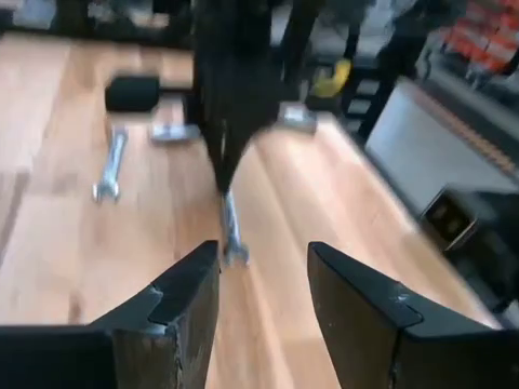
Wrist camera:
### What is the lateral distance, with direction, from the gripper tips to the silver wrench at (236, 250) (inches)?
left by 0.4

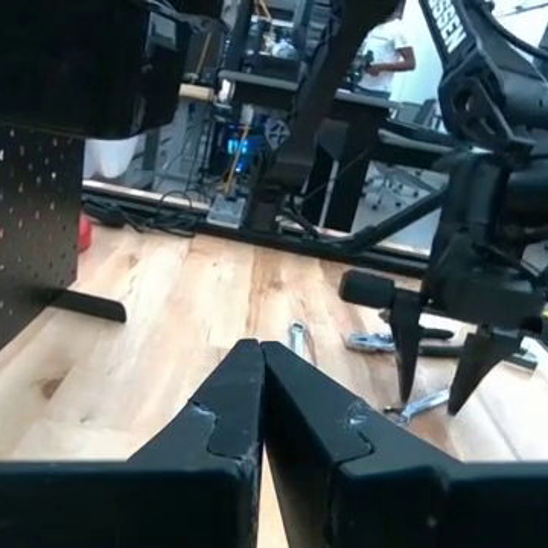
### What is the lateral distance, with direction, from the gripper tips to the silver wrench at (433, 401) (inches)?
right by 7.1

